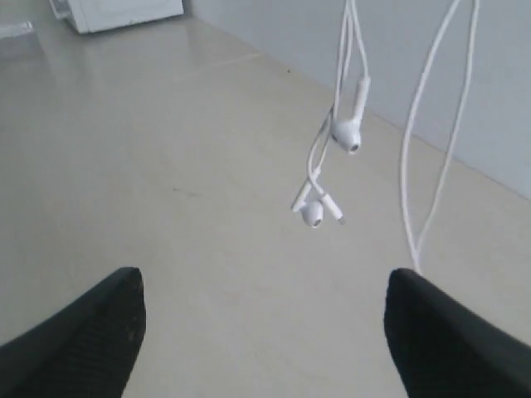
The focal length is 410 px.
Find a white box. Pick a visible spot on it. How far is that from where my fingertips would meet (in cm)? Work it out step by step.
Where the fingertips would meet: pixel (262, 292), depth ≈ 12.0 cm
White box: pixel (125, 12), depth ≈ 112.2 cm
Forward = object depth - fingertip depth = 112.2 - 12.0 = 100.2 cm
Right of the fingertips ≈ -37.6 cm
Down from the fingertips ≈ -49.7 cm
Total distance = √(forward² + right² + down²) = √(100.2² + (-37.6)² + (-49.7)²) = 118.0 cm
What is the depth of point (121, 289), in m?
0.101
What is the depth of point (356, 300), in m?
0.410
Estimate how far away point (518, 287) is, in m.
0.415
